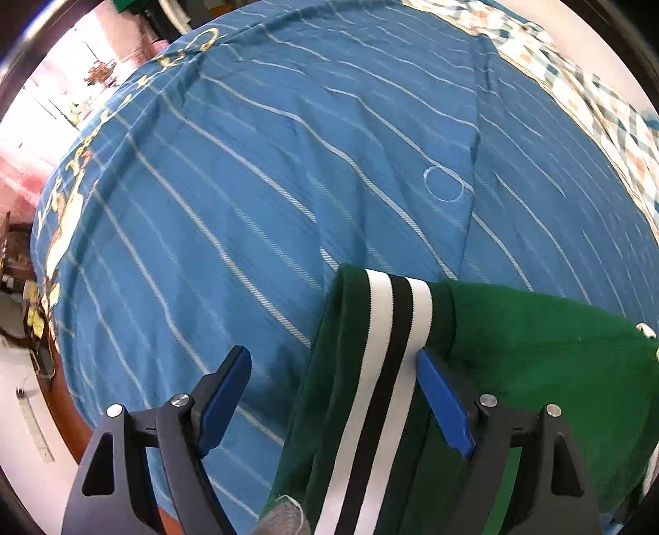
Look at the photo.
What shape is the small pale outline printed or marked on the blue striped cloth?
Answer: It is a small ring, roughly circular.
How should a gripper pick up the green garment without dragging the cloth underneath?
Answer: Pinch only a raised fold of the garment and lift it straight up gently.
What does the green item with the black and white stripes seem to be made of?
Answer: Soft fabric
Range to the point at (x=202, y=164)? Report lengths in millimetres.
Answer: around 183 mm
